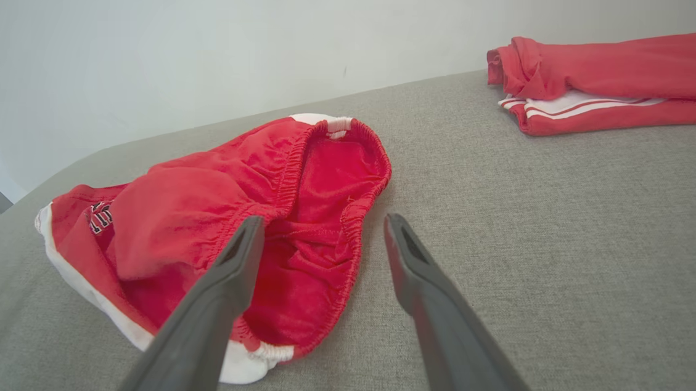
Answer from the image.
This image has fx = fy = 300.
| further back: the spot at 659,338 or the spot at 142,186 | the spot at 142,186 |
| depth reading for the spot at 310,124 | 26.1 cm |
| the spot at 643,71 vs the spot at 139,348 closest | the spot at 139,348 |
